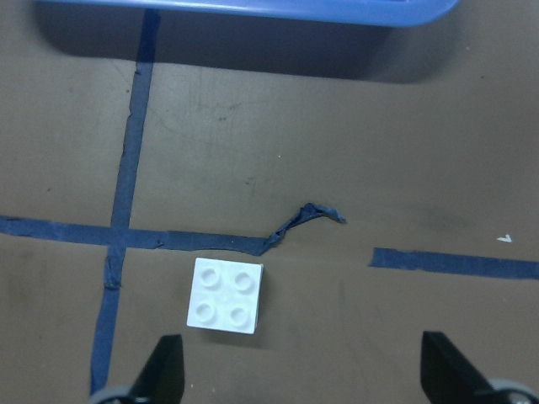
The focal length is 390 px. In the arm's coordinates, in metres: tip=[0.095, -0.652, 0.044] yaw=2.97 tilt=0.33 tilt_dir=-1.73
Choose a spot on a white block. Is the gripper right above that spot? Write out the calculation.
White block: pixel (225, 289)
Going straight down, the gripper lands at: (295, 332)
Error right in the image ~ -0.033 m
Error up in the image ~ 0.022 m
Image right, in the arm's axes = (cos(yaw), sin(yaw)) = (cos(2.97), sin(2.97)) = (-0.985, 0.171)
Image up, in the arm's axes = (-sin(yaw), cos(yaw)) = (-0.171, -0.985)
Move = error right * image right + error up * image up = -0.033 * (-0.985, 0.171) + 0.022 * (-0.171, -0.985) = (0.029, -0.027) m
Target = tip + move = (0.095, -0.652) + (0.029, -0.027) = (0.124, -0.679) m
Distance to move = sqrt(0.029**2 + (-0.027)**2) = 0.040 m
Lined up (within 0.02 m)? 0.040 >= 0.02, so no
